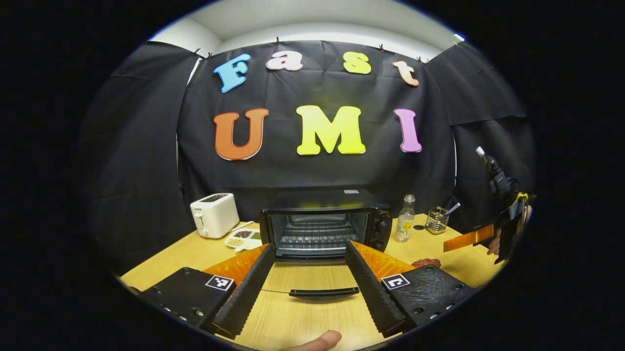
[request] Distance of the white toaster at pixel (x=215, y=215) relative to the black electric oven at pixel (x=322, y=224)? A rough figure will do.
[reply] roughly 0.39 meters
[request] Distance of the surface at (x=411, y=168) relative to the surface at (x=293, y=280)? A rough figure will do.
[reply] roughly 0.79 meters
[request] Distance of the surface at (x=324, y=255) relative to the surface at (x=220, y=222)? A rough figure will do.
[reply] roughly 0.39 meters
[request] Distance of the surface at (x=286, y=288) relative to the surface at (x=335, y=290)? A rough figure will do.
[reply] roughly 0.11 meters
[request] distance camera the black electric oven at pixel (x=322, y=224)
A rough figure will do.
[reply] roughly 0.55 meters
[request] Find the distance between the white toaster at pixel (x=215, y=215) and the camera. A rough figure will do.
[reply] roughly 0.46 meters
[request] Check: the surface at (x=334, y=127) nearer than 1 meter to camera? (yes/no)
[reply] yes
